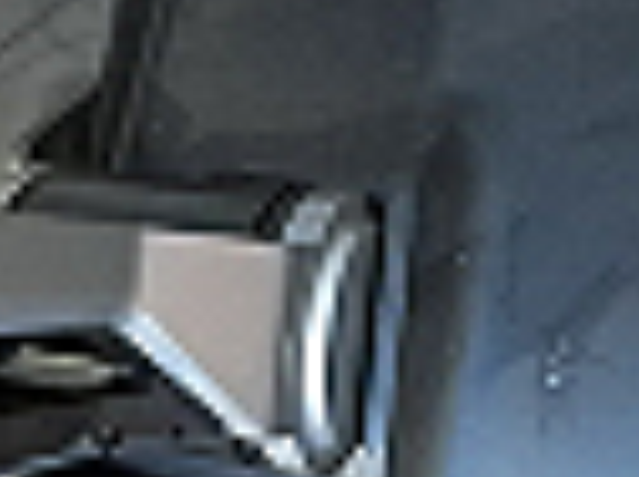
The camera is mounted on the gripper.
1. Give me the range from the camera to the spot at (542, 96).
408 mm
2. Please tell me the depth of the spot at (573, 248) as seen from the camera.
390 mm
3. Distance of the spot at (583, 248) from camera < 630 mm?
yes
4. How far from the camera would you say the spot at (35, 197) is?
399 mm
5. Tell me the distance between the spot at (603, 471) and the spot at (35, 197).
274 mm
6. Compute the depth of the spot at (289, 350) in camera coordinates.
334 mm
